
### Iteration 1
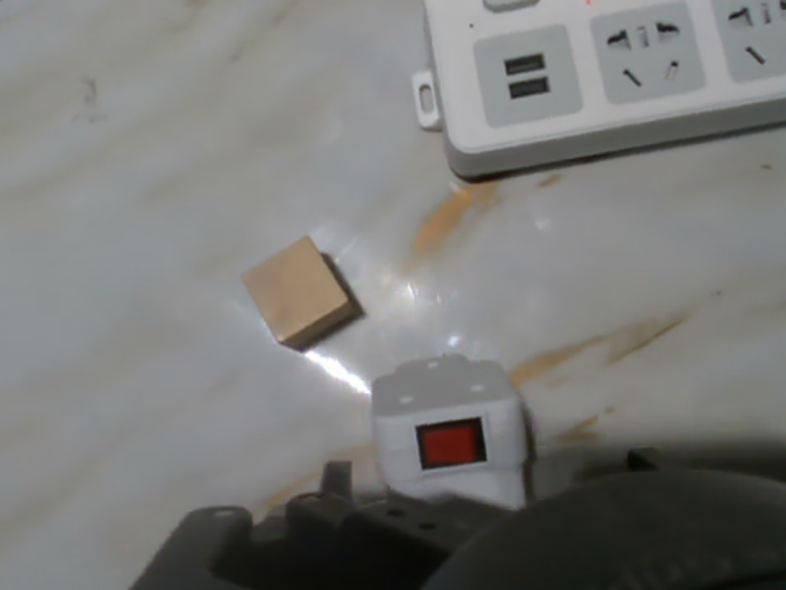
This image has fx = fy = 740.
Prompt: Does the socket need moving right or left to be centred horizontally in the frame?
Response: left

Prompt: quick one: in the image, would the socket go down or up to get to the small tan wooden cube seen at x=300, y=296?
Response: down


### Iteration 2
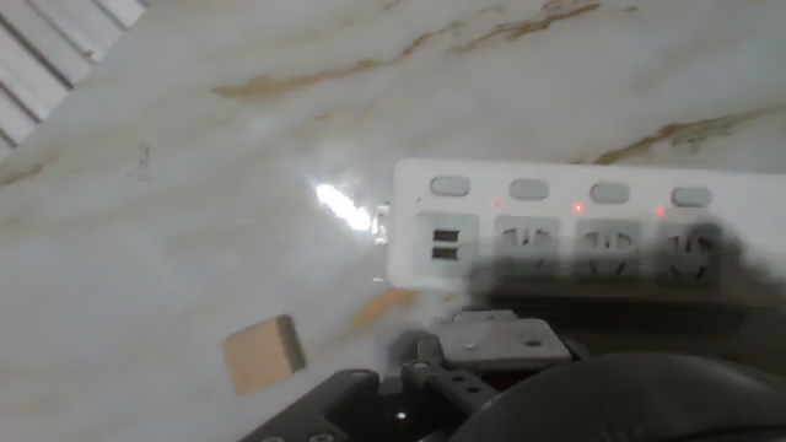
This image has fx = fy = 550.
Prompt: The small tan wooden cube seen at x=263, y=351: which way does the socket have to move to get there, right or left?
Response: left

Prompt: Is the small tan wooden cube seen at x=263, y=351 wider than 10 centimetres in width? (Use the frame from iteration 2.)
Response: No.

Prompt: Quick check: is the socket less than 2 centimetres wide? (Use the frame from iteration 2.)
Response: No.

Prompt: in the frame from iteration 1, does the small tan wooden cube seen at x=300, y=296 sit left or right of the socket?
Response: left

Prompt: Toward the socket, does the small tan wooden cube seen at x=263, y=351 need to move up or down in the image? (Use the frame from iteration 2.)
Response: up

